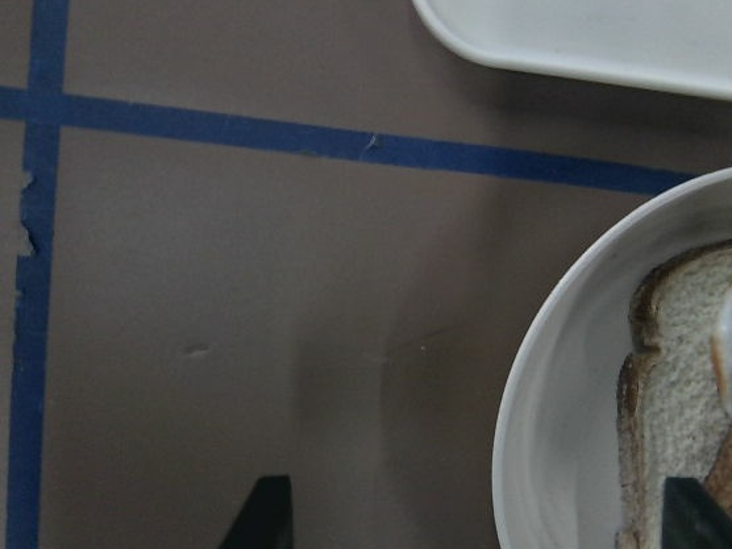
Input: gripper pushed 2.7 cm where it points... still short of the plate located at [554, 458]?
A. No B. Yes
Output: B
Input: Which way is the plate located at [554, 458], left or right of the gripper jaws?
A. right B. left
Output: A
